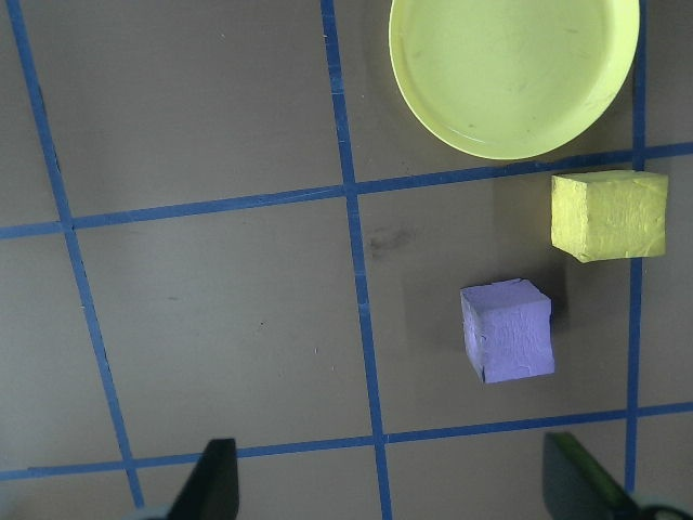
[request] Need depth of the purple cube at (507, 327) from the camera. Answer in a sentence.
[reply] The depth of the purple cube at (507, 327) is 384 millimeters.
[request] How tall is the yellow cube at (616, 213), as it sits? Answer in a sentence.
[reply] As it sits, the yellow cube at (616, 213) is 60 millimeters tall.
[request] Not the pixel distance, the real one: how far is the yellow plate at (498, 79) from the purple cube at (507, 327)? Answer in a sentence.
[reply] The vector from the yellow plate at (498, 79) to the purple cube at (507, 327) has a length of 193 millimeters.
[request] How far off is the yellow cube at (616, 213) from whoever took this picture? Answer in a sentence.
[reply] From where the picture was taken, the yellow cube at (616, 213) is about 362 millimeters away.
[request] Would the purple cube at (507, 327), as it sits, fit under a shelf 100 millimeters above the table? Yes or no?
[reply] Yes.
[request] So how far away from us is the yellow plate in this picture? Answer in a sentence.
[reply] The z-distance from the camera to the yellow plate is 392 millimeters.
